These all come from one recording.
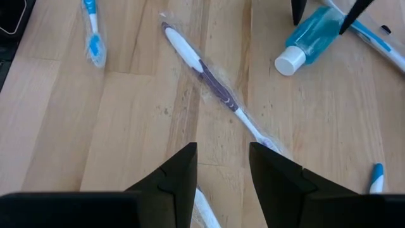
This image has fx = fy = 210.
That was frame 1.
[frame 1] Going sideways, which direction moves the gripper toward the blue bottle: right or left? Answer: Right
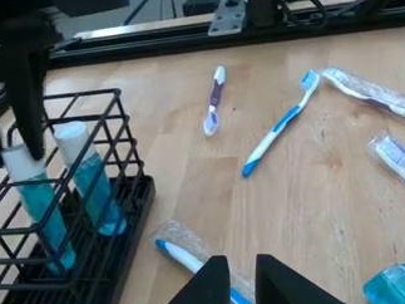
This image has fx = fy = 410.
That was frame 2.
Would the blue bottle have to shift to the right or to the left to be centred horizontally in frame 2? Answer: Right
